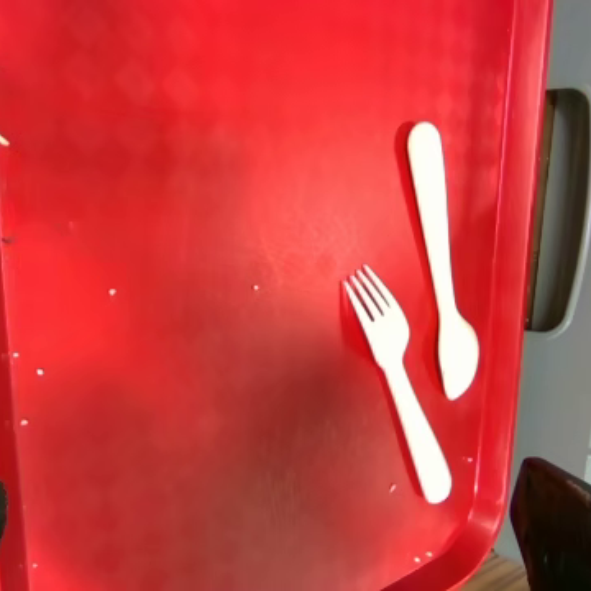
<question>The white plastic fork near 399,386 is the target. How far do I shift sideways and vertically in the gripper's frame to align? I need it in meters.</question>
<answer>0.075 meters right, 0.094 meters down</answer>
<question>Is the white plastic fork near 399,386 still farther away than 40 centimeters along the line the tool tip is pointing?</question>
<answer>no</answer>
